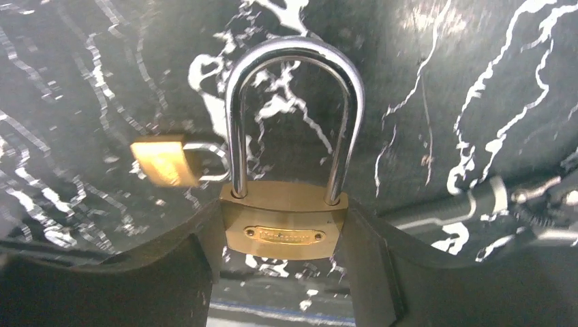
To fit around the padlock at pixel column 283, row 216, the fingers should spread 5 cm.
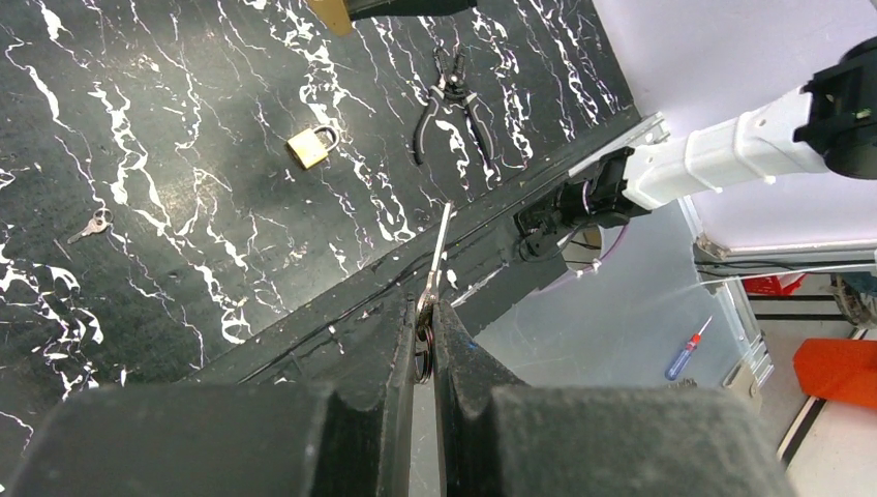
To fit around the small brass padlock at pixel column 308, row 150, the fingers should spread 4 cm.
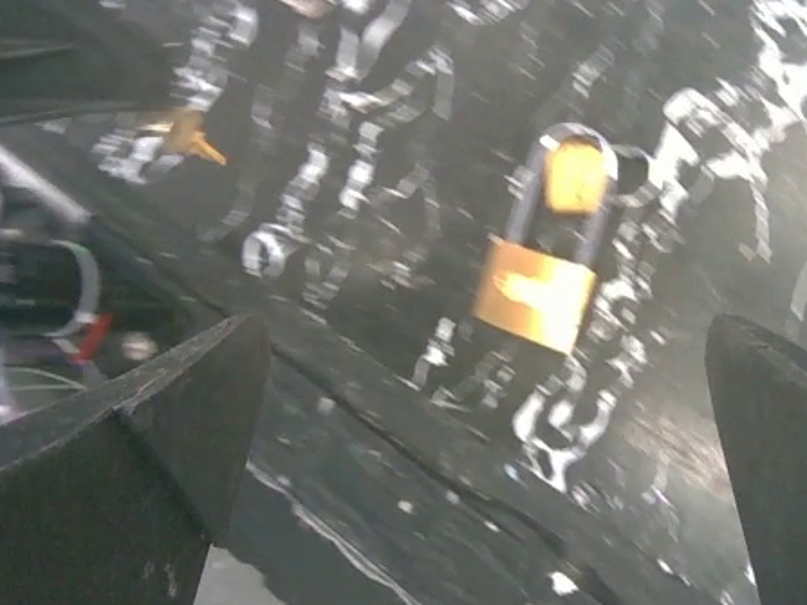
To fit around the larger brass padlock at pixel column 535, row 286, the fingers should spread 5 cm.
